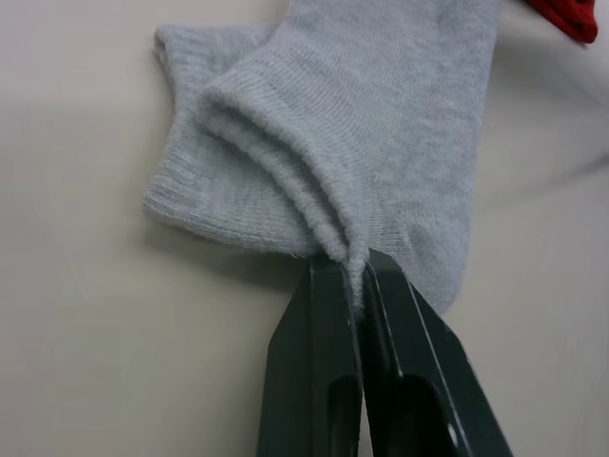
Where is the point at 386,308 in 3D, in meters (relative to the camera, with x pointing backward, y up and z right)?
(-0.068, -0.015, 0.015)

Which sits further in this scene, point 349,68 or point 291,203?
point 349,68

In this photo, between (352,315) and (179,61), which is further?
(179,61)

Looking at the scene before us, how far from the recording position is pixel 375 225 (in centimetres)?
9.8

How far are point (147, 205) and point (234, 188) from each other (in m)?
0.019

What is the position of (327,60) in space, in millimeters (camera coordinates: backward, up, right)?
(-115, 51, 7)

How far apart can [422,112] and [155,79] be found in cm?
8.5

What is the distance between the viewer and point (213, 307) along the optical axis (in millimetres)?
87

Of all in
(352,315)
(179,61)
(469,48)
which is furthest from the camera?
(469,48)

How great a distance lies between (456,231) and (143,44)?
0.358 ft

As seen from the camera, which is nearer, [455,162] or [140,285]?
[140,285]

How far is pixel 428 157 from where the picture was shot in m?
0.117

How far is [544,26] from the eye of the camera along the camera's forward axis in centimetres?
24.5

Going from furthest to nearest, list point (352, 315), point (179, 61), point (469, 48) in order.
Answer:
1. point (469, 48)
2. point (179, 61)
3. point (352, 315)

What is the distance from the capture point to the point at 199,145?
0.287 ft

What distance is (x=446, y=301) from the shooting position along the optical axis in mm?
102

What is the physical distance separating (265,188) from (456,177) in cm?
6.2

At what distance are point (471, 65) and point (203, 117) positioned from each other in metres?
0.109

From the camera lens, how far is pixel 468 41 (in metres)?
0.146

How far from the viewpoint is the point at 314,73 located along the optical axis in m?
0.106

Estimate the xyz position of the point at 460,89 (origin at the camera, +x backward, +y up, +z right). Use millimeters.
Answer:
(-136, 51, 57)

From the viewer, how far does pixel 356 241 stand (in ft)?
0.266

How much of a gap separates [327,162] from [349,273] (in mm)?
27
